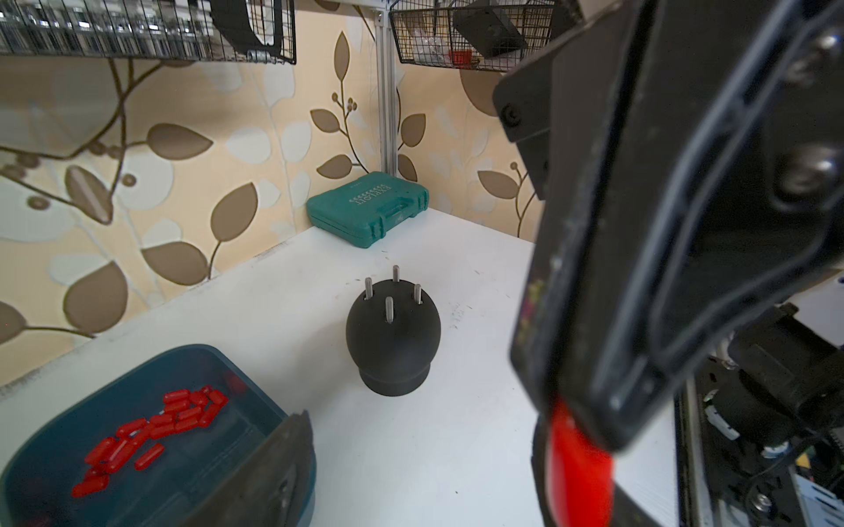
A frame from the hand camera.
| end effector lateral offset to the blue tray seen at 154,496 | 25.4 cm left |
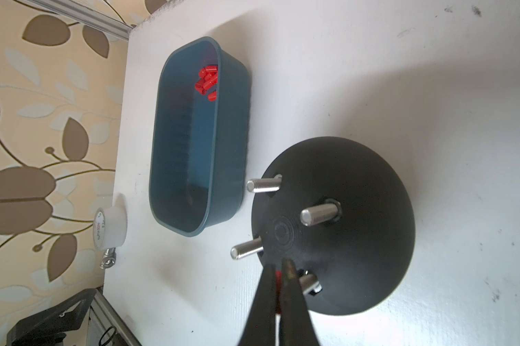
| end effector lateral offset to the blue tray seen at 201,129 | 13.0 cm left |
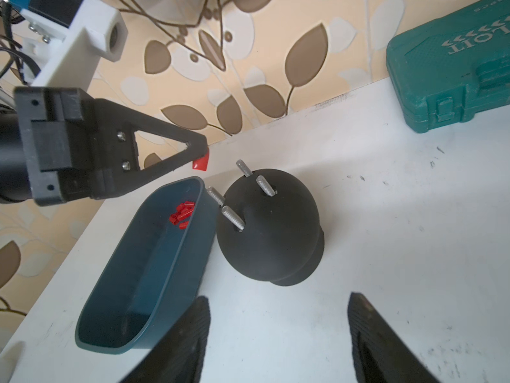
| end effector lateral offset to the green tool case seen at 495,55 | 25.6 cm right |
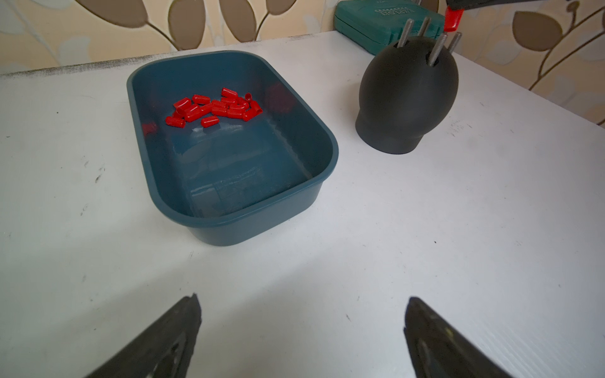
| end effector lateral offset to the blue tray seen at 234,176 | 8.1 cm left |
